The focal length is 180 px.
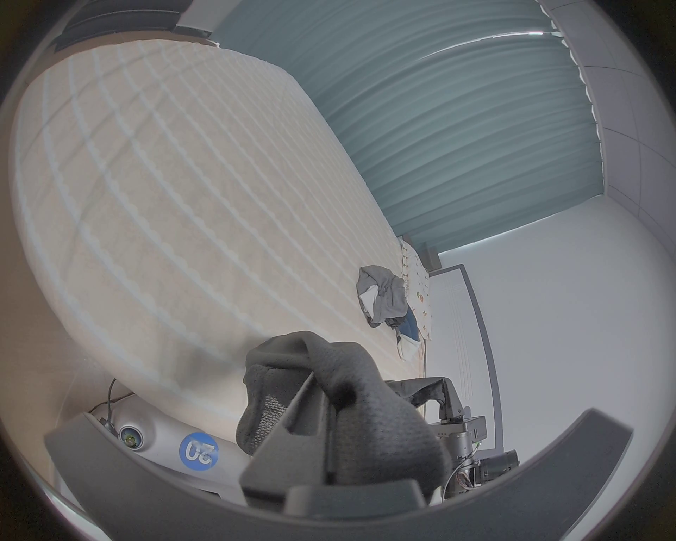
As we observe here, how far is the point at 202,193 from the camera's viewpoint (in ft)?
0.914

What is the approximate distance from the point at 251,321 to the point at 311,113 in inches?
45.01

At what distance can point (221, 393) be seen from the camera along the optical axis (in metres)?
0.215

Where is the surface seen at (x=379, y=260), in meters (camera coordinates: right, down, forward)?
(0.223, -0.048, 0.941)

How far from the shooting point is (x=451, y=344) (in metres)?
1.039

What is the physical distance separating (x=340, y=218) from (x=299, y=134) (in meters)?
0.409

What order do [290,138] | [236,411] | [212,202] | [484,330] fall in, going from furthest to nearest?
[484,330] > [290,138] > [212,202] > [236,411]

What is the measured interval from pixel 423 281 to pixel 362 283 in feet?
3.069

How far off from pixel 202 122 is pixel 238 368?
1.732 ft

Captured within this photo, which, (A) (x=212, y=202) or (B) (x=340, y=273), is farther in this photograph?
(B) (x=340, y=273)

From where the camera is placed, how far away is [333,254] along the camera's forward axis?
590mm

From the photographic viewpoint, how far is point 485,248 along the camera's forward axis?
1.446 m

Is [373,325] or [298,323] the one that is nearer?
[298,323]

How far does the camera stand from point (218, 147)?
321 mm

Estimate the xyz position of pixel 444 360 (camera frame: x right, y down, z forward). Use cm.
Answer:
(68.4, 57.6, 99.2)

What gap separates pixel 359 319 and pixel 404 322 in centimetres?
31.2

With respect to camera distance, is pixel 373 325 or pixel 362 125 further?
pixel 362 125

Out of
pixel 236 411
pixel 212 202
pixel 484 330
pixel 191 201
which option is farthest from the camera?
pixel 484 330

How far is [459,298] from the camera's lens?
1.248 m

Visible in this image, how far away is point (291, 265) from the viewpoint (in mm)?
424

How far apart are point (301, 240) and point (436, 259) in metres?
1.645

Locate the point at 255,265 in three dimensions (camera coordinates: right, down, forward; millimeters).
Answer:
(-161, -9, 343)

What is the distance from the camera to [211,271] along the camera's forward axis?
0.873 ft
